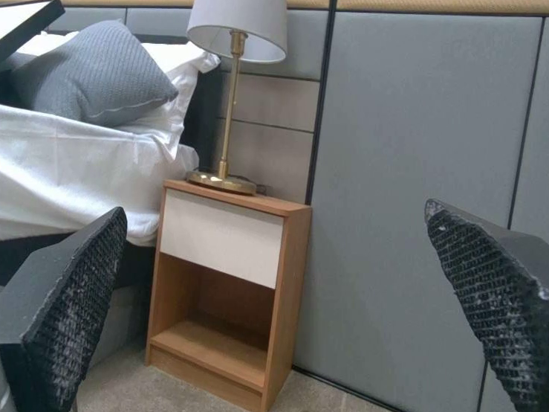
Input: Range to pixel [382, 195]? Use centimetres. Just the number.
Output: 108.2
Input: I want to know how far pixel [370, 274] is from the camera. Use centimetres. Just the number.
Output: 109.8
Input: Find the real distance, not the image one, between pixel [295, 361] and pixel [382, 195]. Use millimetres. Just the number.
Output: 486
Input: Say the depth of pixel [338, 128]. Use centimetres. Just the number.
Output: 111.9
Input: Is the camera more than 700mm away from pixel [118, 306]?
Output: Yes
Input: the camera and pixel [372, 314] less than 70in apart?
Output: Yes
